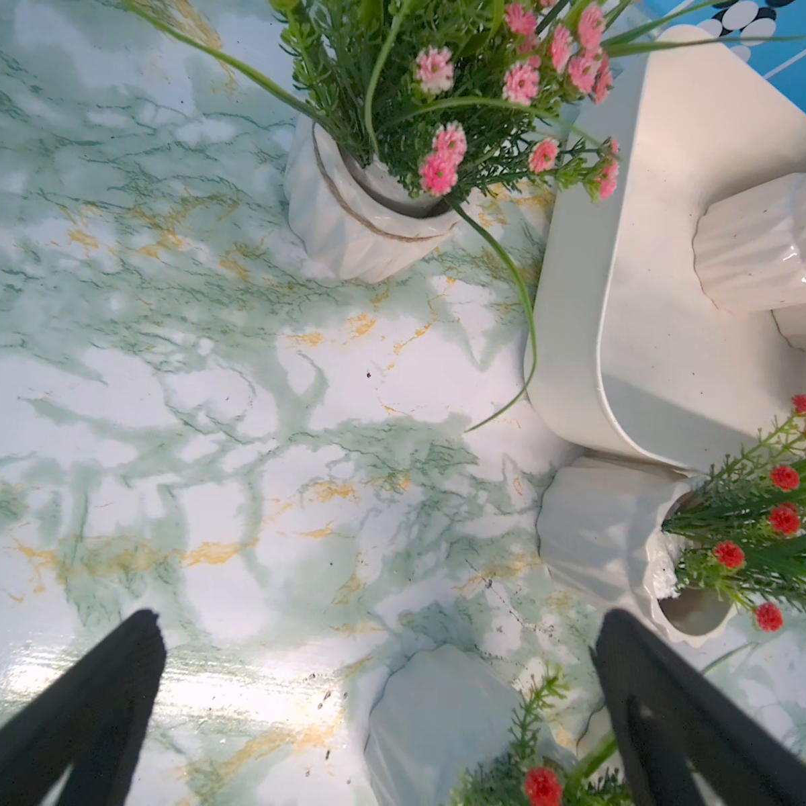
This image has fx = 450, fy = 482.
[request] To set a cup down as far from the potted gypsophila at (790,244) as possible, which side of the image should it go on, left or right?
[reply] Left.
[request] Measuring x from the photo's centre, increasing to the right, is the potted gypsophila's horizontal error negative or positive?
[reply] Positive.
